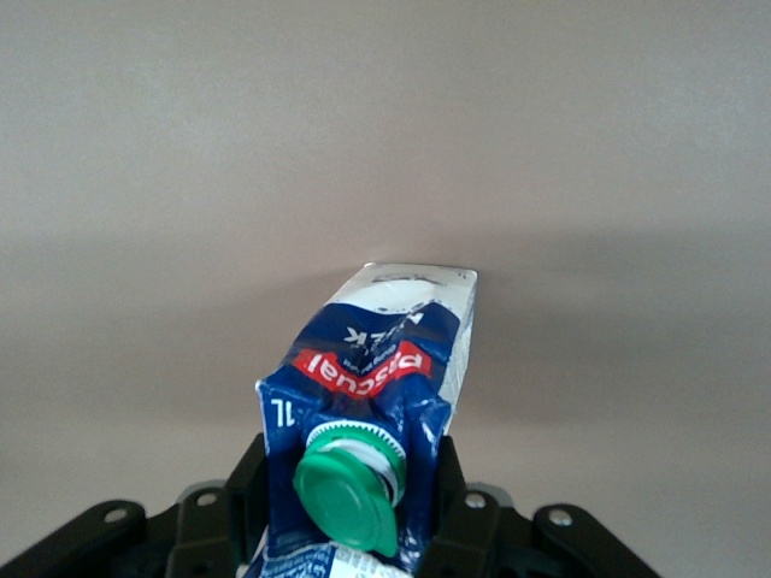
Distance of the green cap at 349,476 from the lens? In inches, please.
4.9 in
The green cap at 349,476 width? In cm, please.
3.0 cm
